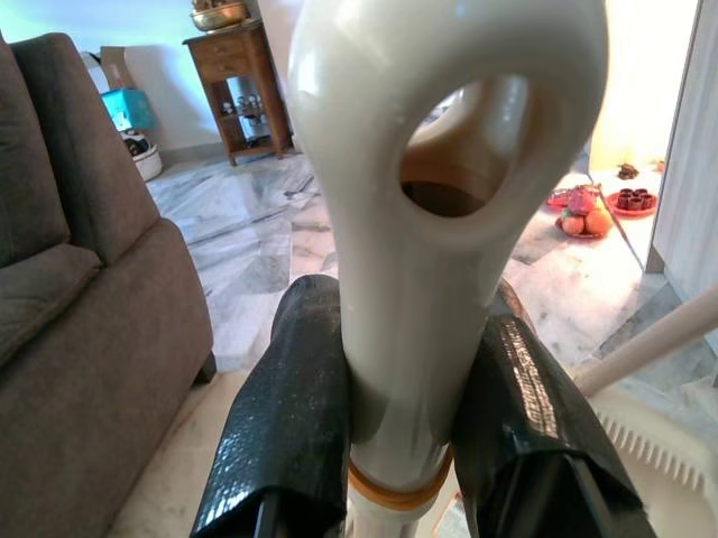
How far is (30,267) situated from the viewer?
2.493 ft

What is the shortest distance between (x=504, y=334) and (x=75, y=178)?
36.54 inches

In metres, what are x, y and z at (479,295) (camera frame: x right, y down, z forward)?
(0.015, 0.004, 0.060)

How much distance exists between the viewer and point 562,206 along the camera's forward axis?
1.460m

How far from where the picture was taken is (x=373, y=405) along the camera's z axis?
7.1 centimetres

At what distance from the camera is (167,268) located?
0.938 m

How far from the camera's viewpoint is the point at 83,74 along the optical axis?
0.833 m

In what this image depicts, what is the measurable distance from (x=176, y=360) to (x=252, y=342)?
319 mm

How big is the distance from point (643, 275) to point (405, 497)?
1316mm

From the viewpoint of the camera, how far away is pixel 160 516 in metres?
0.882

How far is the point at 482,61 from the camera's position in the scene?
4.9cm

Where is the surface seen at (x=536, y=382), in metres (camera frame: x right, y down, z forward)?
(0.023, 0.015, 0.060)

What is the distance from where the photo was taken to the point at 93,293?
80.2cm

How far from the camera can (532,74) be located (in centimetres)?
5.5

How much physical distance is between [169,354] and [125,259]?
0.718 ft

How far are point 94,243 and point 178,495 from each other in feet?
1.710

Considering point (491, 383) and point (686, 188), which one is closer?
point (491, 383)

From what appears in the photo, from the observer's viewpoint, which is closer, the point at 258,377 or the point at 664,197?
the point at 258,377

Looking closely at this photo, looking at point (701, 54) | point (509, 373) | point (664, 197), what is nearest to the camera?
point (509, 373)

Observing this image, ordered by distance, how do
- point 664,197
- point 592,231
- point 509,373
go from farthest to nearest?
point 592,231, point 664,197, point 509,373

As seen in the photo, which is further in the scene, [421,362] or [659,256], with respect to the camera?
[659,256]

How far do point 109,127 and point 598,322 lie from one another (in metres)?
1.134

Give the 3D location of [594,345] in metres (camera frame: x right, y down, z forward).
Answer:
(0.520, 0.176, 1.023)
